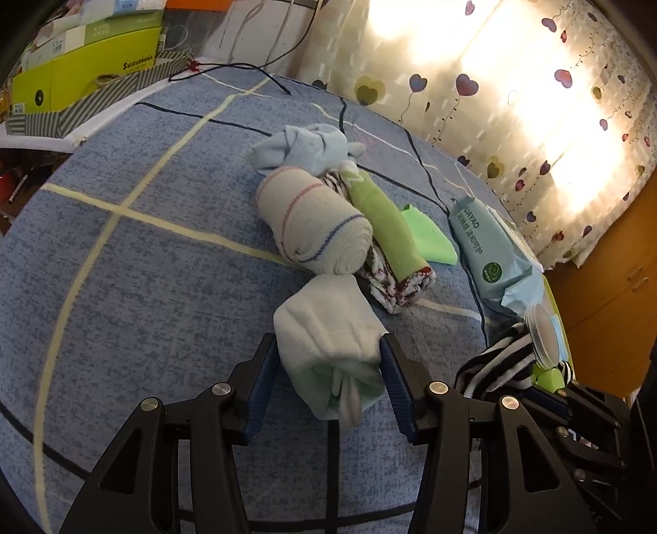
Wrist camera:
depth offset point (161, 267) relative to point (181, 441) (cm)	4.0
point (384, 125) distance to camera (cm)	43.9
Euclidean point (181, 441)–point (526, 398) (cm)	16.9
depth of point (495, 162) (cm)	60.2
